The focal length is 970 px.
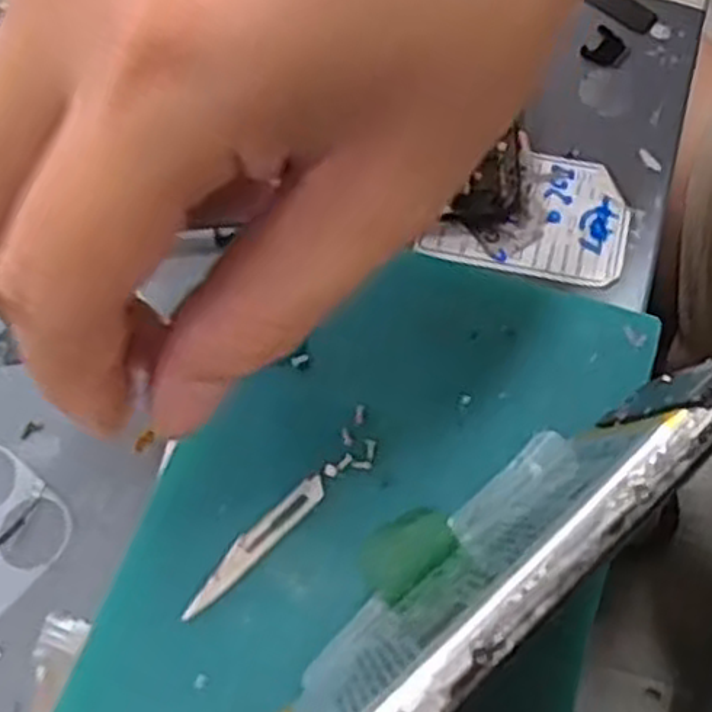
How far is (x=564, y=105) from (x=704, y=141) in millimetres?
262

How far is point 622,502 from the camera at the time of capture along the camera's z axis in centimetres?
16.2

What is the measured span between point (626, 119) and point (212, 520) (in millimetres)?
163

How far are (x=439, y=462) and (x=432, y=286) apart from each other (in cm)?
4.6

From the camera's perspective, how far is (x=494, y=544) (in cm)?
22.4

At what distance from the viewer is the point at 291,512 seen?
0.241m

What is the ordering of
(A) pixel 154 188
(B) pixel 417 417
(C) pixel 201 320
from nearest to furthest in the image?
(A) pixel 154 188, (C) pixel 201 320, (B) pixel 417 417

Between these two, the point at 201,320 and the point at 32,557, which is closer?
the point at 201,320

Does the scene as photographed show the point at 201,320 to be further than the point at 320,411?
No

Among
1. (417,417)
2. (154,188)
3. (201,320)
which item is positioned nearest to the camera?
(154,188)

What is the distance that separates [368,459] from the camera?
0.792 ft

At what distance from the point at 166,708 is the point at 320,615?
36 mm

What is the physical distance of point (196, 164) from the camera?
151 millimetres

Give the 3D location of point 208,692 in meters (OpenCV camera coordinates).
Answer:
(-0.030, 0.070, 0.229)

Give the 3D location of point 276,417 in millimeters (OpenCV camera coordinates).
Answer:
(-18, 14, 249)

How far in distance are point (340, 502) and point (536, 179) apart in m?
0.110

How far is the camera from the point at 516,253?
0.898 feet

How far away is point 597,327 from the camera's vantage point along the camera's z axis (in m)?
0.245

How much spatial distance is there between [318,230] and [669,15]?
183 millimetres

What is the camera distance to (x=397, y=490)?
0.239 meters

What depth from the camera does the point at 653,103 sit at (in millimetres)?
283

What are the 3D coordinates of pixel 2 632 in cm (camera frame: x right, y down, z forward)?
(-8.1, 6.3, 25.8)
